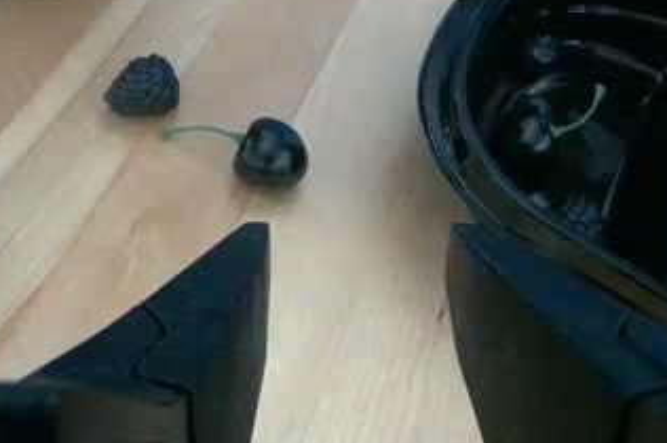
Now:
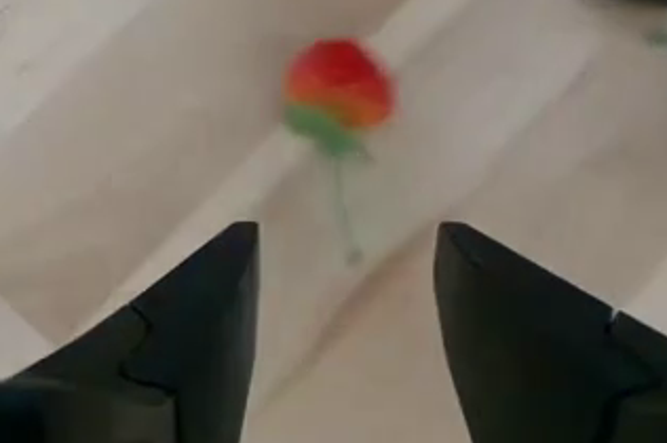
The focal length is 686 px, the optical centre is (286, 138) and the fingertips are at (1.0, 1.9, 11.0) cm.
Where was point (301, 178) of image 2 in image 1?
out of view
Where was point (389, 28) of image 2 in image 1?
out of view
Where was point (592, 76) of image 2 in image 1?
[125, 171]
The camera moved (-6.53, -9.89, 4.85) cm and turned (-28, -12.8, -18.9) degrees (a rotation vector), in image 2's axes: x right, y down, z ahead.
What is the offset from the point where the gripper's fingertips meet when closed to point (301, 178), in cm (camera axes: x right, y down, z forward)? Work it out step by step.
In image 1: out of view, so can't triangulate
Depth ≈ 17.4 cm
Right of the camera = (x − centre x) × depth / focal length = (301 − 286) × 17.4 / 686 = 0.4 cm
Down from the camera = (y − centre y) × depth / focal length = (178 − 138) × 17.4 / 686 = 1.0 cm
Offset = (right, down, depth) − fingertips = (0.4, 1.0, 17.4) − (1.0, 1.9, 11.0) = (-0.6, -0.9, 6.4) cm
Is that point where the fingertips would close? no
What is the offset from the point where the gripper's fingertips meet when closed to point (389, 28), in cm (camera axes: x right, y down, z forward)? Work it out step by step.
In image 1: out of view, so can't triangulate
Depth ≈ 17.7 cm
Right of the camera = (x − centre x) × depth / focal length = (389 − 286) × 17.7 / 686 = 2.7 cm
Down from the camera = (y − centre y) × depth / focal length = (28 − 138) × 17.7 / 686 = -2.8 cm
Offset = (right, down, depth) − fingertips = (2.7, -2.8, 17.7) − (1.0, 1.9, 11.0) = (1.7, -4.7, 6.7) cm
Is that point where the fingertips would close? no
